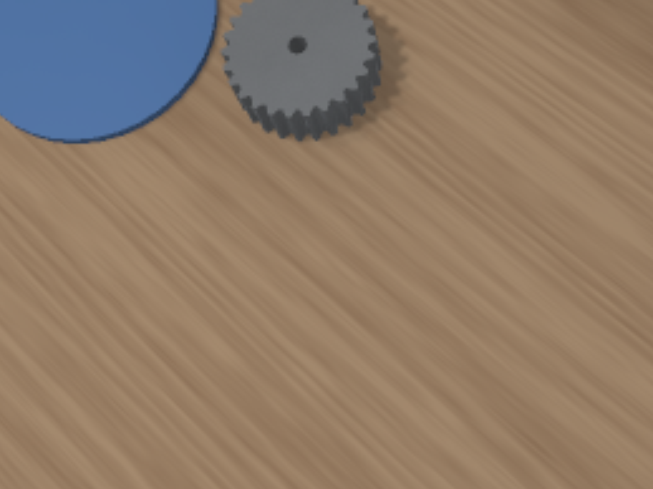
[INFO] the coaster @ (92, 23) to pixel (291, 477) straight line (centimetres): 17.6
[INFO] distance the gear @ (303, 59) to pixel (36, 273) (centimetres): 11.6
[INFO] range to the gear @ (303, 59) (centimetres): 35.9
[INFO] pixel (36, 273) depth estimate (centimetres): 37.4
[INFO] distance from pixel (127, 44) to pixel (349, 376) (centimetres): 14.3
[INFO] proximity winner the coaster @ (92, 23) vs pixel (291, 477): pixel (291, 477)
[INFO] depth at pixel (624, 23) (centimetres): 36.9
